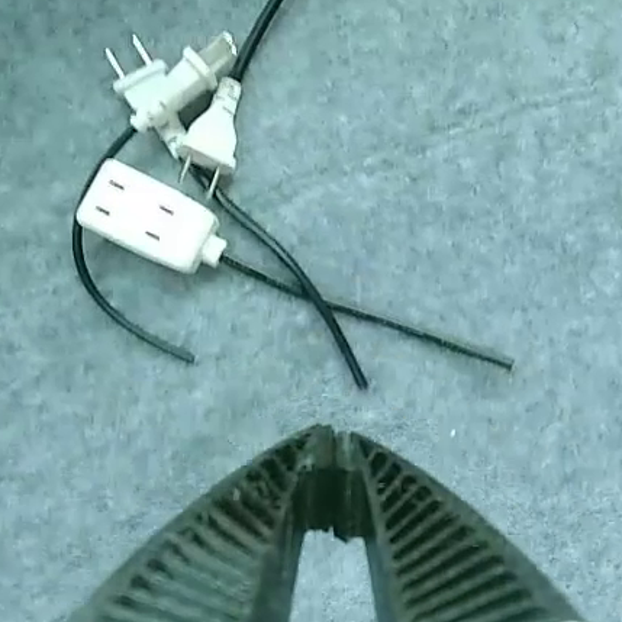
To fit around the white outlet seen at (148, 219), the fingers should spread 3.0 cm.
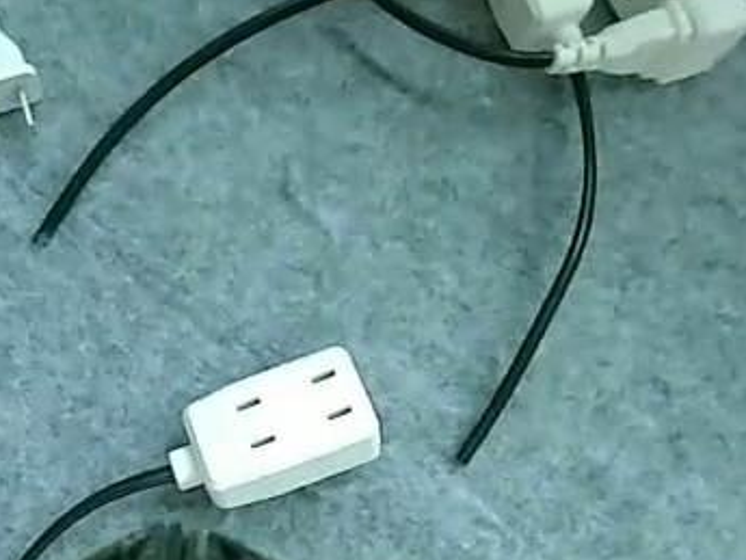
To fit around the white triple outlet socket seen at (282, 427), the fingers should spread 3.2 cm.
